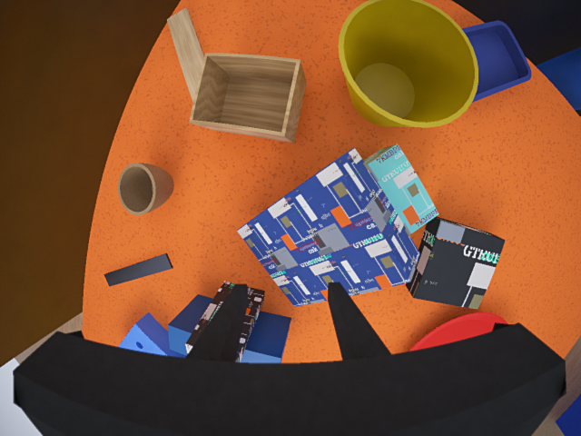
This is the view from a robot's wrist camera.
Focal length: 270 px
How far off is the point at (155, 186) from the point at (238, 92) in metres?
0.111
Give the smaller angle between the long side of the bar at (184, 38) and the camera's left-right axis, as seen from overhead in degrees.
68
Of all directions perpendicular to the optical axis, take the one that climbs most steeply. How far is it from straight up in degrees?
77
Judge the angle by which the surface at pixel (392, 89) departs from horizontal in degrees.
0
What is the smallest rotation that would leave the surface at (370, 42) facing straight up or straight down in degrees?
81
